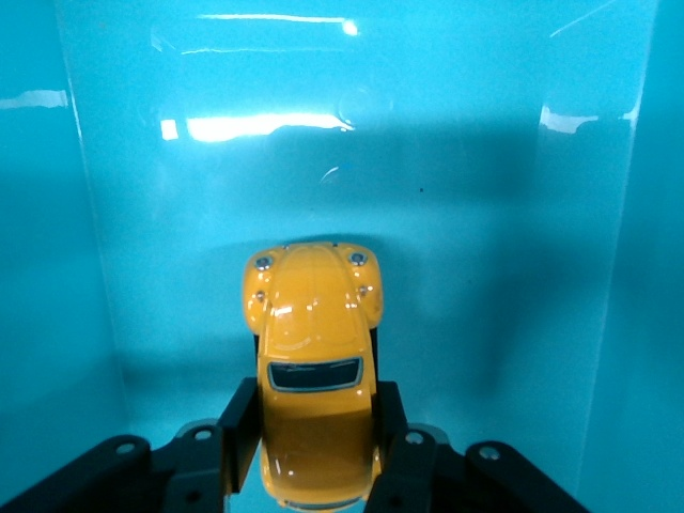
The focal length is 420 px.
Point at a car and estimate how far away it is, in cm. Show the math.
Pixel: (312, 294)
Endpoints: (258, 376), (376, 376)
Apparent span = 376 - 258 = 118 px
Physical span ≈ 3.8 cm
Distance = focal length * physical span / apparent span = 420 * 3.8 / 118 = 13.5 cm
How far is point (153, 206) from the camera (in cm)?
17.2
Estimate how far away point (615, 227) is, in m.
0.174
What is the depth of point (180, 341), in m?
0.188
